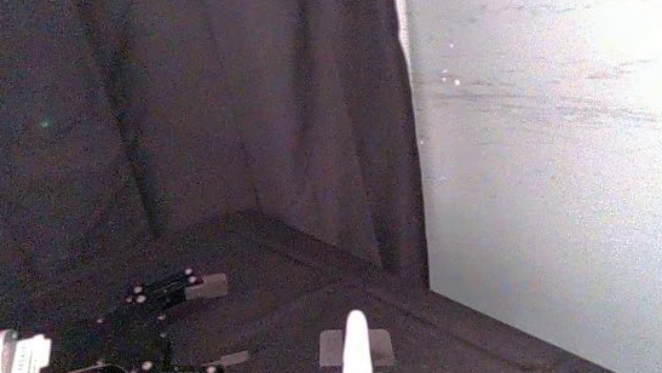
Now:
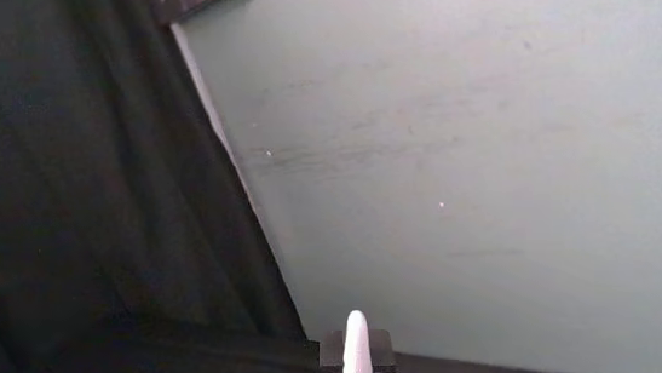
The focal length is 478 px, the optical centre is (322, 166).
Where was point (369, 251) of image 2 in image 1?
[547, 225]
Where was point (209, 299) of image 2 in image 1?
[343, 222]
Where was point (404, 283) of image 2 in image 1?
[579, 274]
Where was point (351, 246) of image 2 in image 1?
[525, 213]
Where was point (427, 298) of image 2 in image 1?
[604, 299]
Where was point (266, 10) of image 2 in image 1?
out of view
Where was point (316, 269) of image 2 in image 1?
[468, 225]
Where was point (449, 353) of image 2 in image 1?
[606, 365]
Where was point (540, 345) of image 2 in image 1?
out of view
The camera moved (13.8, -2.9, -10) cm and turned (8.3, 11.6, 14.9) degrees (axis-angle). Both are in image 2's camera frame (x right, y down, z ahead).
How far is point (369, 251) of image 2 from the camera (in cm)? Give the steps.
In image 1: (547, 225)
Lens distortion: small
Without the rotation = (547, 225) rotated by (-8.3, -11.6, -14.9) degrees = (457, 244)
Parallax in x = 457 - 369 = 88 px
Pixels from centre = 457 - 322 = 135 px
Depth = (focal length * move right - pixels from centre * move ahead) / parallax = (478 * 13.8 - 135 * (-10)) / 88 = (6596.4 - (-1350)) / 88 = 7946.4 / 88 = 90.3 cm
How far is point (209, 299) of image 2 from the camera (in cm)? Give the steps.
In image 1: (343, 222)
Lens distortion: small
Without the rotation = (343, 222) rotated by (-8.3, -11.6, -14.9) degrees = (269, 299)
Parallax in x = 269 - 209 = 60 px
Pixels from centre = 269 - 322 = -53 px
Depth = (focal length * move right - pixels from centre * move ahead) / parallax = (478 * 13.8 - (-53) * (-10)) / 60 = (6596.4 - 530) / 60 = 6066.4 / 60 = 101.1 cm
